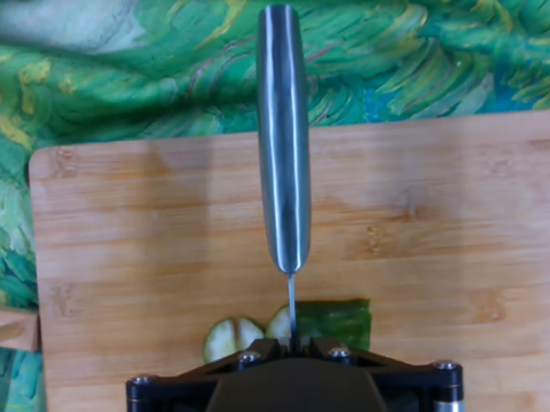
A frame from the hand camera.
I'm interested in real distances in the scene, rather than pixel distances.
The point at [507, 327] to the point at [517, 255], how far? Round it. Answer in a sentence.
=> The point at [517, 255] lies at a distance from the point at [507, 327] of about 4 centimetres.
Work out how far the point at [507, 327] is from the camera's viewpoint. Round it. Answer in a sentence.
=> The point at [507, 327] lies at roughly 28 centimetres from the camera.
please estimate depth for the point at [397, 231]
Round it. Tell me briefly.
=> The depth of the point at [397, 231] is 29 centimetres.
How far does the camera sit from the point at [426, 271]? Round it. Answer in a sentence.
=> From where the picture was taken, the point at [426, 271] is about 29 centimetres away.
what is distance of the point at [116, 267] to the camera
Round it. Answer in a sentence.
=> The point at [116, 267] has a depth from the camera of 30 centimetres.
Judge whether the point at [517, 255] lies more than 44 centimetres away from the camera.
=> no
